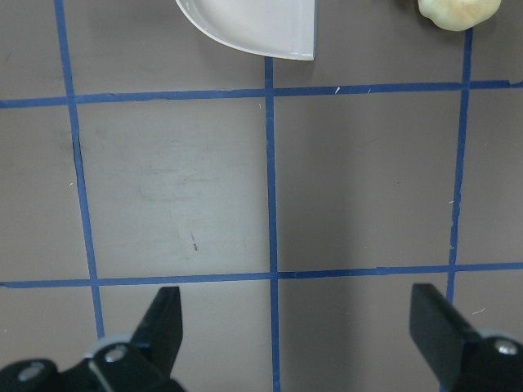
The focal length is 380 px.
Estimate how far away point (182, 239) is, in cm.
49.8
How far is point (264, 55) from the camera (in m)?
0.431
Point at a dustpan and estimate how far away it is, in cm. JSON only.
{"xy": [265, 28], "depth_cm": 44.3}
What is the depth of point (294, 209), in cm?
49.2
